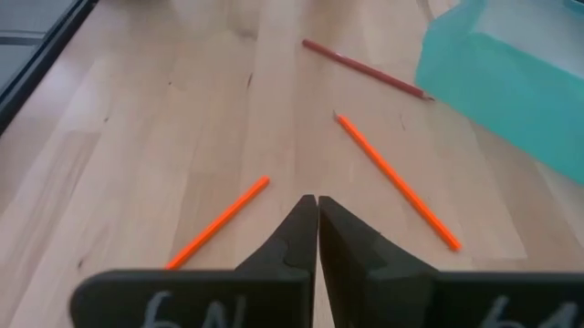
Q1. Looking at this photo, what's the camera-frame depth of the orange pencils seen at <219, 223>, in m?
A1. 0.236

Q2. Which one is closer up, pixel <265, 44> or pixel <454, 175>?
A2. pixel <454, 175>

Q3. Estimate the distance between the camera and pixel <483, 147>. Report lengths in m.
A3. 0.297

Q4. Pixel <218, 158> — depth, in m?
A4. 0.278

